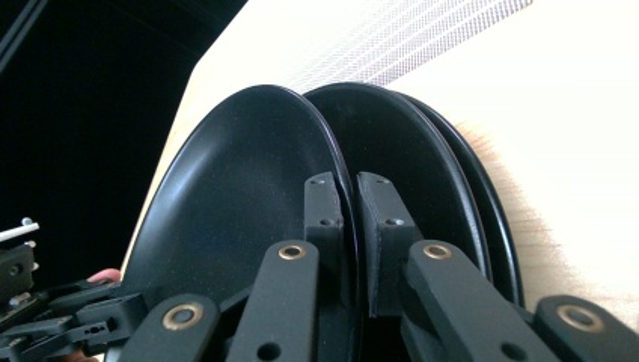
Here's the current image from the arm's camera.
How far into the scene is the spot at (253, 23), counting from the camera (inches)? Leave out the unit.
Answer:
18.8
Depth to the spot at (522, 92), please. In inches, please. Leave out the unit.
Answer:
5.1
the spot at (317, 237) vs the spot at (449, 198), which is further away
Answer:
spot at (449, 198)
